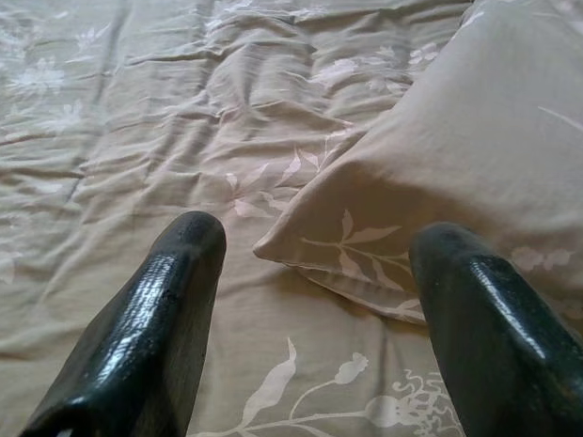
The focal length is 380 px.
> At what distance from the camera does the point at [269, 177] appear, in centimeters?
40.6 centimeters
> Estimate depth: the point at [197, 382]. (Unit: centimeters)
8.2 centimeters
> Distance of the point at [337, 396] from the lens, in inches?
11.3 inches
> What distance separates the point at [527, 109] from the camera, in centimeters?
30.2 centimeters
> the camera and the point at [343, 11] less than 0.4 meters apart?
no
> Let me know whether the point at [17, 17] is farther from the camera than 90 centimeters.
no
